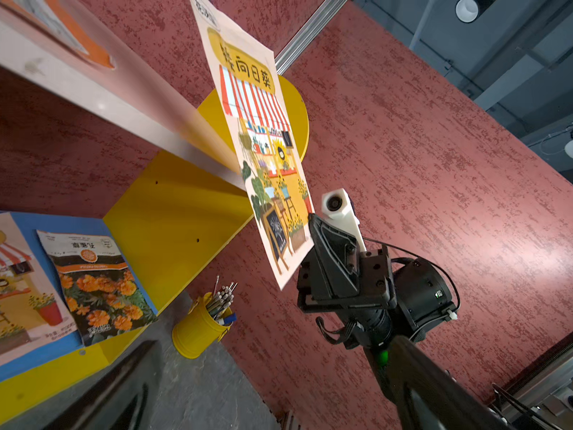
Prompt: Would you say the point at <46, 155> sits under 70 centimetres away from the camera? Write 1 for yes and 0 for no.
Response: 1

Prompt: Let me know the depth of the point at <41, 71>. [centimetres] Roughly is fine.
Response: 8 centimetres

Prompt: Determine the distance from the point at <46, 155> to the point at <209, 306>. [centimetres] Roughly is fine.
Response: 43 centimetres

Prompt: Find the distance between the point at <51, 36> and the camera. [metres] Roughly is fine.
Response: 0.09 metres

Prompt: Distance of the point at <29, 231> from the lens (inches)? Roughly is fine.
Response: 12 inches

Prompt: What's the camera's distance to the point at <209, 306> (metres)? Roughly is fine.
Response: 0.54 metres

